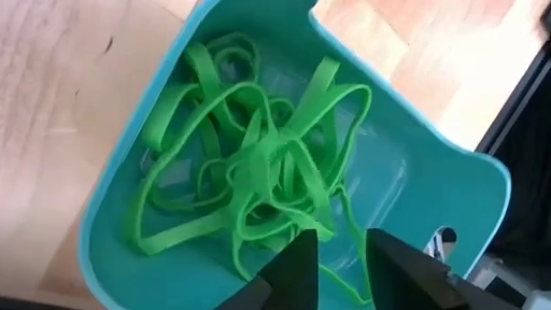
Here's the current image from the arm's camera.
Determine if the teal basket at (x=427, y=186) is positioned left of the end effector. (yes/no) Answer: no
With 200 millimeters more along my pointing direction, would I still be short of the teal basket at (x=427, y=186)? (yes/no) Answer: no
